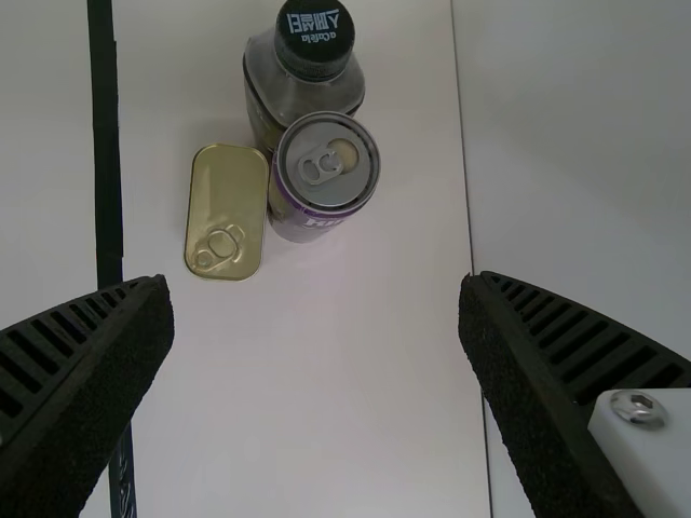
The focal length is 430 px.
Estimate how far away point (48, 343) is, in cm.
8.0
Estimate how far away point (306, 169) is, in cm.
21.8
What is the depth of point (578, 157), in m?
0.27
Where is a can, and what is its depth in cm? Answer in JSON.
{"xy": [325, 167], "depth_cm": 22.0}
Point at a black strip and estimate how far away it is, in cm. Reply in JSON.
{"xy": [102, 37], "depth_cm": 34.3}
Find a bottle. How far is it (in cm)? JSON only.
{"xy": [300, 67], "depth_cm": 21.3}
